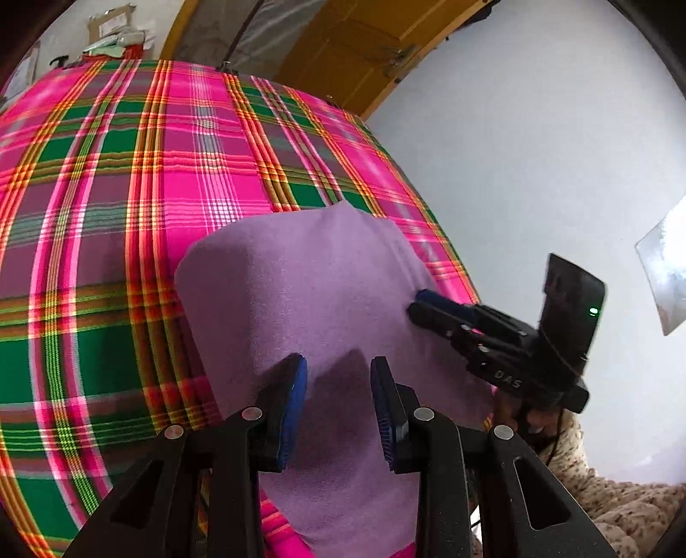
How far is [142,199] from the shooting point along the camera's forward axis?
141mm

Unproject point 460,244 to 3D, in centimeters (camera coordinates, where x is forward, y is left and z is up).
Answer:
(98.2, -47.6, 19.9)

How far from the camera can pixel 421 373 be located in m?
0.178

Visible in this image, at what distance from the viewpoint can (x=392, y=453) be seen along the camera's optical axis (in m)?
0.068

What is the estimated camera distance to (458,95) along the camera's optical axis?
80.9 cm

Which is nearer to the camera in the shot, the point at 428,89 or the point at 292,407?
the point at 292,407

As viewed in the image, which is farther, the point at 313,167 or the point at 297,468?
the point at 313,167

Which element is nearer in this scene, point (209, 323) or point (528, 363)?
point (209, 323)

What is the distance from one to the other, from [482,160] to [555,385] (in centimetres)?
99.3

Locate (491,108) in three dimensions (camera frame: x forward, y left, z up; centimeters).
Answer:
(73.4, -59.5, 73.8)

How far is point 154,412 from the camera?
0.314ft

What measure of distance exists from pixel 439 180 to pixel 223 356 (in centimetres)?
111.5

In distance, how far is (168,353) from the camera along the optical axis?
0.115 m

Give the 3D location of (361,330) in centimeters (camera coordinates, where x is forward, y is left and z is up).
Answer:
(16.4, -1.2, -2.3)

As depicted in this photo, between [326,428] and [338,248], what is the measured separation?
0.396 ft

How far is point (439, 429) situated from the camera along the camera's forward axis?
6.9 centimetres

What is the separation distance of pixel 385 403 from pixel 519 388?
0.415 feet

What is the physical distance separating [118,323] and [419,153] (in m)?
1.206

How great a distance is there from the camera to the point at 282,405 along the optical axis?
8.3cm

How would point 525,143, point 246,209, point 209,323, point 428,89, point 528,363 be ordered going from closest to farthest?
point 209,323
point 528,363
point 246,209
point 525,143
point 428,89

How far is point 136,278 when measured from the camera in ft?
0.393

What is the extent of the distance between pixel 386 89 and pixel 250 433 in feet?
3.671

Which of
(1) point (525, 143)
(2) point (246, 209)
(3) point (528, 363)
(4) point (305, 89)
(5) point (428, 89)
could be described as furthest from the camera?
(4) point (305, 89)
